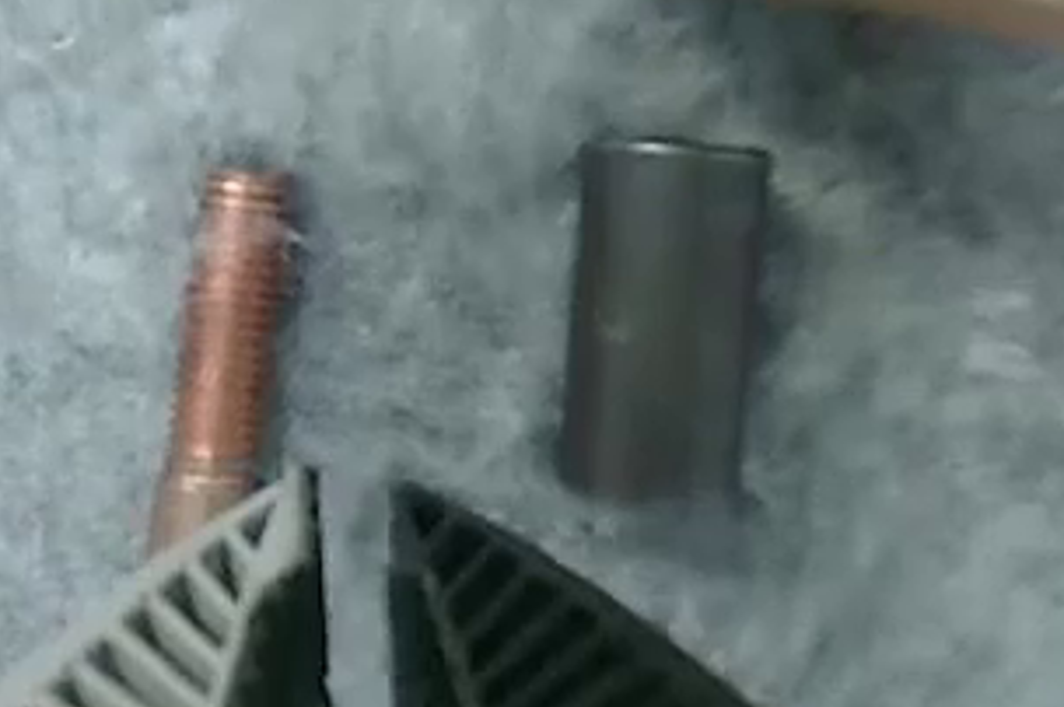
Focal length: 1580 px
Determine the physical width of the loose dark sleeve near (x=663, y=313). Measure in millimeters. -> ~19 millimeters.
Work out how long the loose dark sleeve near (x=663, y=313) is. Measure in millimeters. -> ~34 millimeters.
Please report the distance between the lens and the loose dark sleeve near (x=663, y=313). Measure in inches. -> ~5.9 inches.
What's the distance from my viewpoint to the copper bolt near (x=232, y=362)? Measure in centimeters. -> ~15.0 centimeters.
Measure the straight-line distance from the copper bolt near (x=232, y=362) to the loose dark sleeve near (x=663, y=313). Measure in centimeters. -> ~4.1 centimeters.
